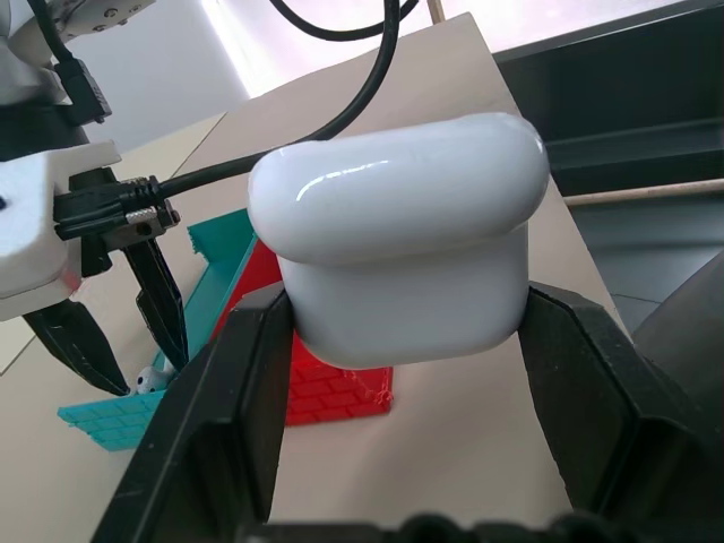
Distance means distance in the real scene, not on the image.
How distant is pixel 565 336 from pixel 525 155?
0.101ft

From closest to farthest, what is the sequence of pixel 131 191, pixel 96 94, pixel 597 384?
pixel 597 384 → pixel 131 191 → pixel 96 94

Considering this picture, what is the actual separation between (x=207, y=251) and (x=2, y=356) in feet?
0.574

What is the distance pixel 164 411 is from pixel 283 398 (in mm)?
27

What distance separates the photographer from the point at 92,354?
18.1 cm

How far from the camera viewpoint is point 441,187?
0.229ft

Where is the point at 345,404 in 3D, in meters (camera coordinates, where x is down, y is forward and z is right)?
(0.049, 0.165, -0.006)

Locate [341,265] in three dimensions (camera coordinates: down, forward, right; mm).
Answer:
(-1, 81, -4)

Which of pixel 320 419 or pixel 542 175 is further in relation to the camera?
pixel 320 419

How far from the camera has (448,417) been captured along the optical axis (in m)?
0.151

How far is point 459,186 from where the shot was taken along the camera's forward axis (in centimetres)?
7.0

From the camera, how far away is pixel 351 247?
7.6 centimetres

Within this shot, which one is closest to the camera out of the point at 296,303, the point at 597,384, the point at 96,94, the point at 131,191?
the point at 597,384

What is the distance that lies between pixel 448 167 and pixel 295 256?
0.029 metres

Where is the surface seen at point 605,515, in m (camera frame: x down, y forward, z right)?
(0.037, 0.068, 0.037)

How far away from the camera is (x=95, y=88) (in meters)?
0.184

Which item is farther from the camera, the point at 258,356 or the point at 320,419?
the point at 320,419

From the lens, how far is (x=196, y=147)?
56.2 cm

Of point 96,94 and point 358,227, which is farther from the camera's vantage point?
point 96,94

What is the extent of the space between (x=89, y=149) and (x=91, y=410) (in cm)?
10.8

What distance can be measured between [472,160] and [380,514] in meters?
0.112

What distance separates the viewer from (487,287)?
85 millimetres

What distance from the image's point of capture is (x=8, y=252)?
0.115 m
